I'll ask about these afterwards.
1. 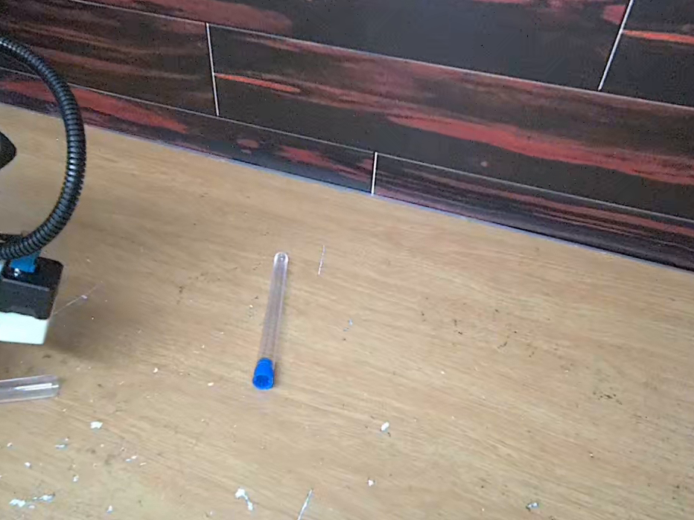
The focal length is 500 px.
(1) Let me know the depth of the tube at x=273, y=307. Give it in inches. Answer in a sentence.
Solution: The distance from the camera to the tube at x=273, y=307 is 17.9 inches.
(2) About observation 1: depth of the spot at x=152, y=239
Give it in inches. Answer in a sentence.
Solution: The spot at x=152, y=239 lies at roughly 20.7 inches from the camera.
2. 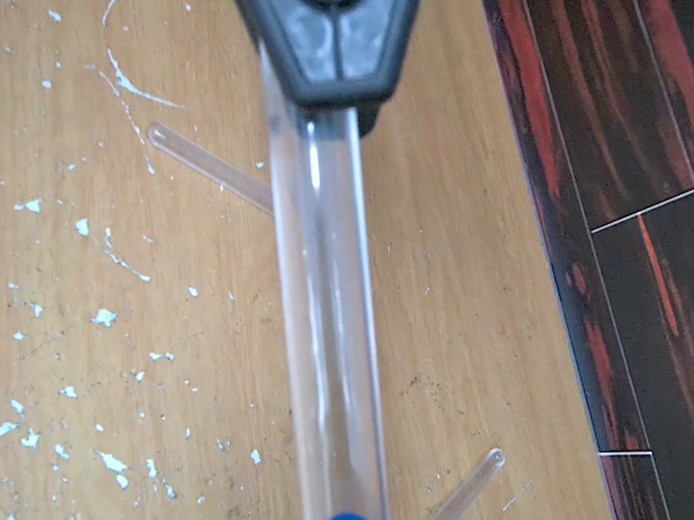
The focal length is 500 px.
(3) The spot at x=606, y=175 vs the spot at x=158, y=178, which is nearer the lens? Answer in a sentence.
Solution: In the comparison between the spot at x=606, y=175 and the spot at x=158, y=178, the closer to the camera is the spot at x=158, y=178.
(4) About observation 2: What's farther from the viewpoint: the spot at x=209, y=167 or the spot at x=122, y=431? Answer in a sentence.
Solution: Of the two, the spot at x=209, y=167 and the spot at x=122, y=431, the farther is the spot at x=209, y=167.
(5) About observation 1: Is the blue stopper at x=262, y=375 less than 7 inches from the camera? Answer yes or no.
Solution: No.
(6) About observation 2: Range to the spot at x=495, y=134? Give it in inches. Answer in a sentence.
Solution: From where the picture was taken, the spot at x=495, y=134 is about 23.4 inches away.
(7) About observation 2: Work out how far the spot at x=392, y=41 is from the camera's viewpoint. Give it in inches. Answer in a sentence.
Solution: The estimated depth of the spot at x=392, y=41 from the camera is 2.9 inches.
